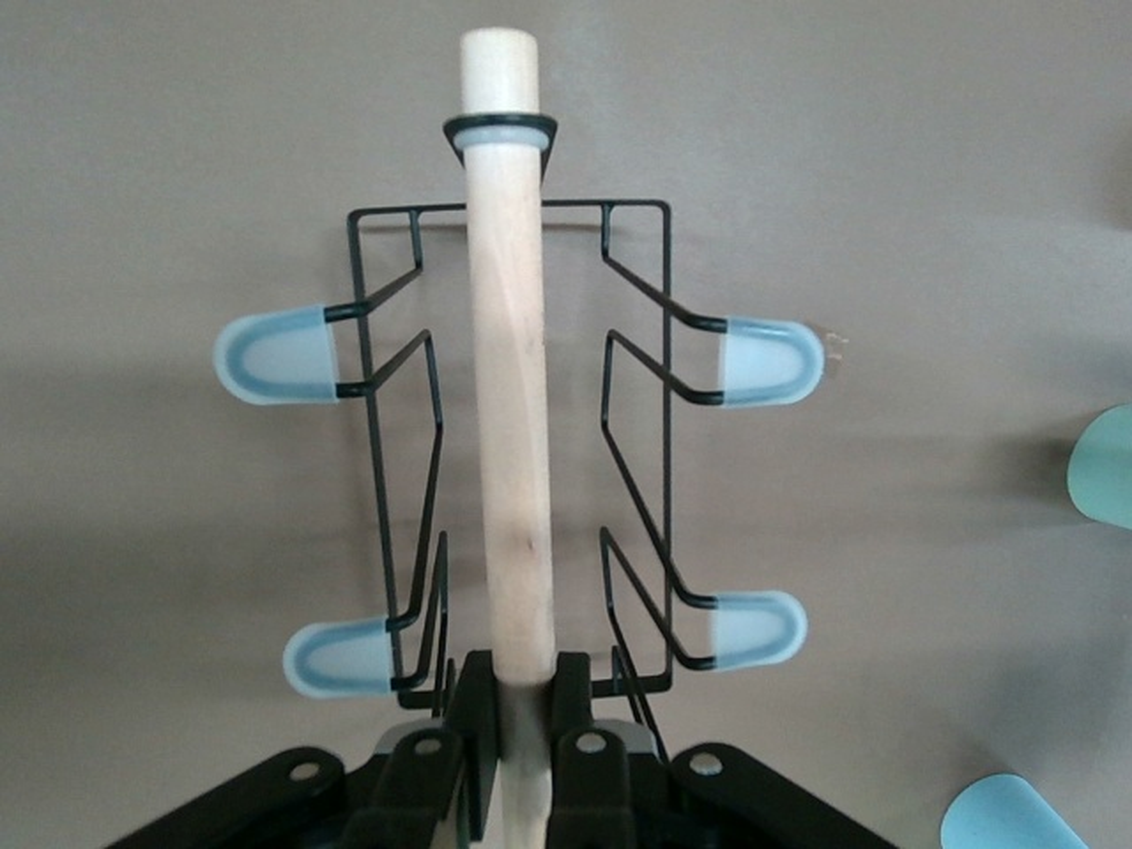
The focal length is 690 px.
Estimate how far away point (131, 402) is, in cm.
30.8
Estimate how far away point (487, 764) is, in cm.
13.6
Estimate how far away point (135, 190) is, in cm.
29.0
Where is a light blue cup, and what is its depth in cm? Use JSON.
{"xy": [1102, 451], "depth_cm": 39.3}
